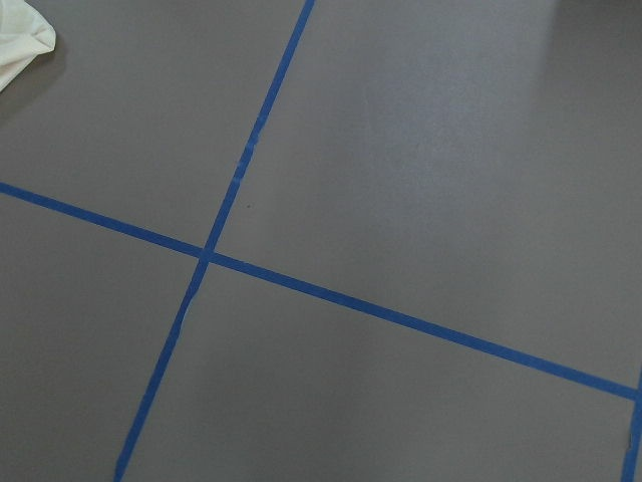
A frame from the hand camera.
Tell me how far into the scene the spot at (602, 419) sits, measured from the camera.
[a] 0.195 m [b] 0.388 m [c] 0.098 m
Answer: [b] 0.388 m
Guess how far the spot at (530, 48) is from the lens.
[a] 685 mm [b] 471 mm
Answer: [b] 471 mm
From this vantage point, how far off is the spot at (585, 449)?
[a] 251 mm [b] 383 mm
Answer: [b] 383 mm
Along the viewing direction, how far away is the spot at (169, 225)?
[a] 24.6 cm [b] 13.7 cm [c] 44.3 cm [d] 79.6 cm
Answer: [c] 44.3 cm
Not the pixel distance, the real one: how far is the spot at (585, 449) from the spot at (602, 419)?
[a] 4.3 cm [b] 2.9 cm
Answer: [b] 2.9 cm
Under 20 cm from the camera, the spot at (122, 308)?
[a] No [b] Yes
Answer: [a] No
